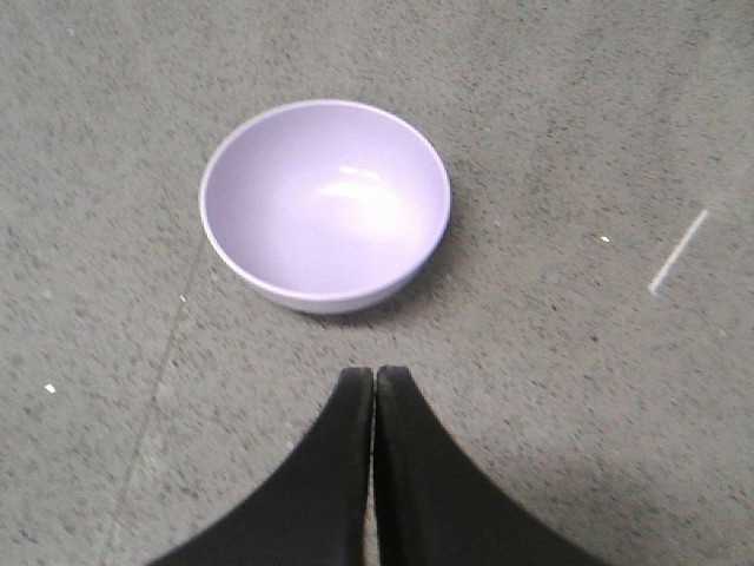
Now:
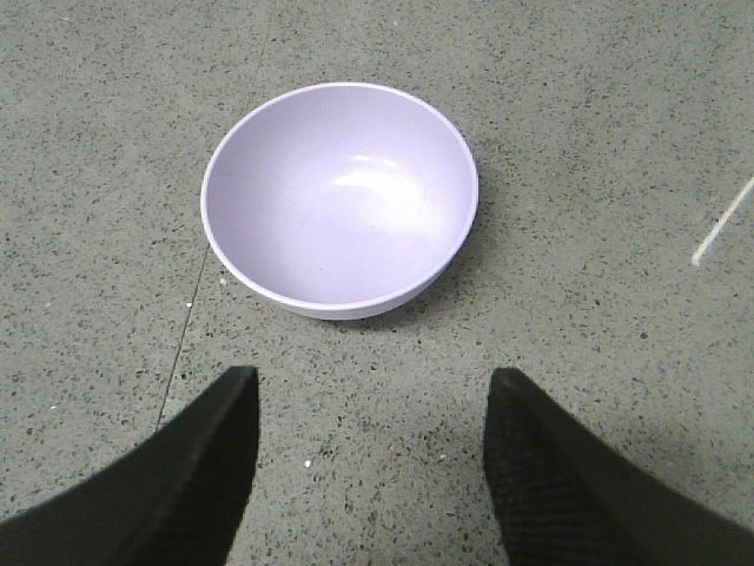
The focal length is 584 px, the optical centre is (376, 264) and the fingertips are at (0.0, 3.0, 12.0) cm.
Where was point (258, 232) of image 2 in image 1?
[250, 232]
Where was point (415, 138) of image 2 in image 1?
[395, 154]
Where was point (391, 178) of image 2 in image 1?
[373, 190]
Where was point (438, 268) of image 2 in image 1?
[412, 269]
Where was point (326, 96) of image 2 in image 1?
[316, 113]
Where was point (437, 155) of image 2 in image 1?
[415, 171]
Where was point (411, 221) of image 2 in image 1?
[389, 229]
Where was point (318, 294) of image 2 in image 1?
[304, 290]
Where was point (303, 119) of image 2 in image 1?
[294, 132]
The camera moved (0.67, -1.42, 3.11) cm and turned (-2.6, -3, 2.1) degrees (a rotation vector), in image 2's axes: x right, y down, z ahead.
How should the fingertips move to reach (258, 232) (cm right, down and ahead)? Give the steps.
In image 1: (250, 232)
Lens distortion: small
With the camera's turn undone = (250, 232) rotated by (2.6, 3, -2.1) degrees = (280, 210)
Parallax in x = 280 − 258 = 22 px
Pixels from centre = 280 − 376 = -96 px
Depth = (focal length × move right − pixels from centre × move ahead) ÷ parallax = (584 × 0.67 − (-96) × 3.11) ÷ 22 = (391.28 − (-298.56)) ÷ 22 = 689.84 ÷ 22 = 31.4 cm
Right of the camera = (x − centre x) × depth ÷ focal length = (258 − 376) × 31.4 ÷ 584 = -6.3 cm
Down from the camera = (y − centre y) × depth ÷ focal length = (232 − 264) × 31.4 ÷ 584 = -1.7 cm
From the fingertips = (right, down, depth) − fingertips = (-6.3, -1.7, 31.4) − (0.0, 3.0, 12.0) = (-6.3, -4.7, 19.4) cm
If I closed now, would that point be between the fingertips? no
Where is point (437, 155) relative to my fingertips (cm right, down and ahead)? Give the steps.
In image 1: (415, 171)
Lens distortion: small
With the camera's turn undone = (415, 171) rotated by (2.6, 3, -2.1) degrees = (442, 141)
Parallax in y = 141 − 155 = -14 px
Pixels from centre = 141 − 264 = -123 px
Depth = (focal length × move down − pixels from centre × move ahead) ÷ parallax = (584 × (-1.42) − (-123) × 3.11) ÷ (-14) = (-829.28 − (-382.53)) ÷ (-14) = -446.75 ÷ (-14) = 31.9 cm
Right of the camera = (x − centre x) × depth ÷ focal length = (437 − 376) × 31.9 ÷ 584 = 3.3 cm
Down from the camera = (y − centre y) × depth ÷ focal length = (155 − 264) × 31.9 ÷ 584 = -6.0 cm
From the fingertips = (right, down, depth) − fingertips = (3.3, -6.0, 31.9) − (0.0, 3.0, 12.0) = (3.3, -9.0, 19.9) cm
If I closed now, would that point be between the fingertips? no
